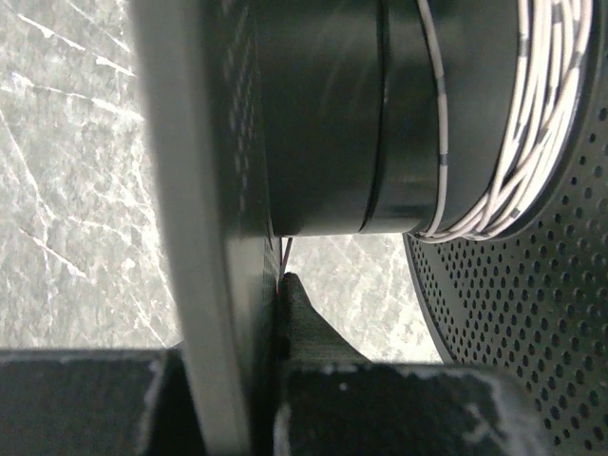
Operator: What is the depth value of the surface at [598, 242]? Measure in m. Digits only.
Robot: 0.080
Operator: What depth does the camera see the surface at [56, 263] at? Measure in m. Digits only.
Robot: 0.465
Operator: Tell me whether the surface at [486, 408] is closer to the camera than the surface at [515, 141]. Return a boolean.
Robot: true
